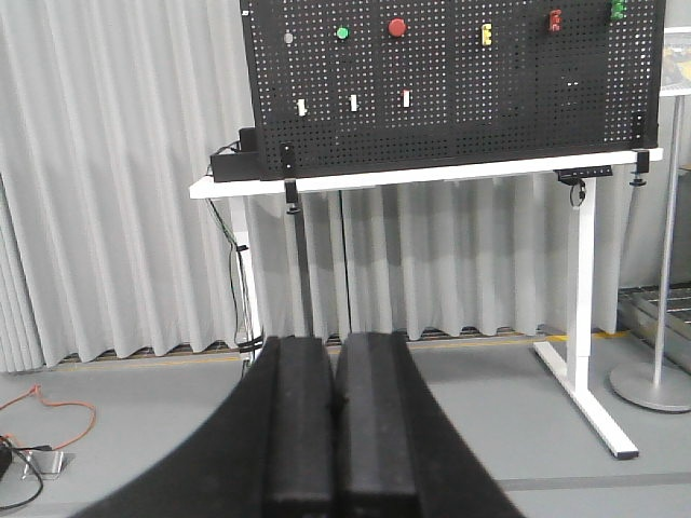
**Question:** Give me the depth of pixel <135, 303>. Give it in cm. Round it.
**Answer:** 224 centimetres.

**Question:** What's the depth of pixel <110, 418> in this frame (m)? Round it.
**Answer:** 1.83 metres.

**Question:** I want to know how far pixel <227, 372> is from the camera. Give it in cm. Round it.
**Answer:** 206 centimetres.

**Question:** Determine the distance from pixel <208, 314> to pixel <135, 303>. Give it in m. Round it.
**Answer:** 0.31 metres.

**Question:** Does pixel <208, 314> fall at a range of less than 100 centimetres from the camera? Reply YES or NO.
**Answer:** NO.

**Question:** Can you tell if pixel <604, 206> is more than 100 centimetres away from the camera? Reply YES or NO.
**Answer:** YES.

